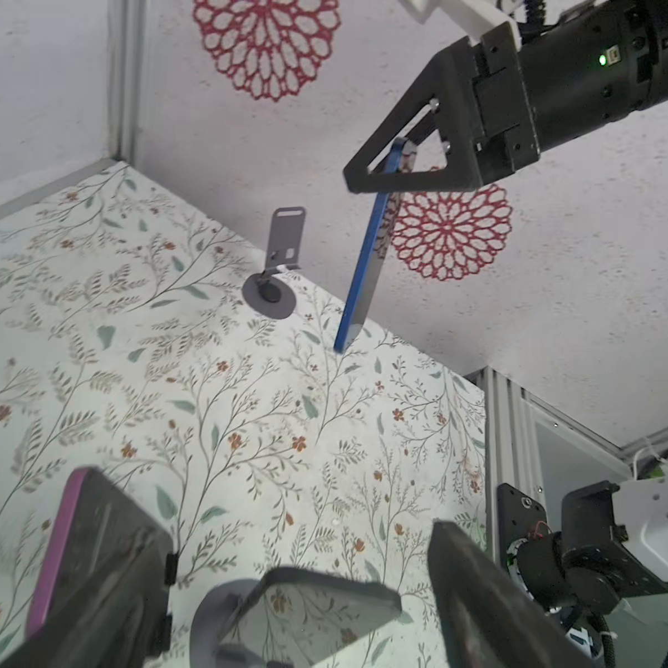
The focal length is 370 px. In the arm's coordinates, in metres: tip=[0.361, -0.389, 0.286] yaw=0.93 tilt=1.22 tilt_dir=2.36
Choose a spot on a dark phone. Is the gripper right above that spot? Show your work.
Dark phone: at (305, 613)
Where the gripper would land: (173, 642)
Gap right in the image ≈ 0.050 m
Gap up in the image ≈ 0.002 m
Image right, in the arm's axes = (cos(yaw), sin(yaw)) = (cos(0.93), sin(0.93)) = (0.598, 0.802)
Image up, in the arm's axes = (-sin(yaw), cos(yaw)) = (-0.802, 0.598)
Move = gap right · image right + gap up · image up = 0.050 · (0.598, 0.802) + 0.002 · (-0.802, 0.598) = (0.028, 0.041) m
New position = tip + move = (0.361, -0.389) + (0.028, 0.041) = (0.389, -0.348) m
Length of the move = √(0.028² + 0.041²) = 0.050 m
Lined up (within 0.02 m)? 0.050 ≥ 0.02, so no
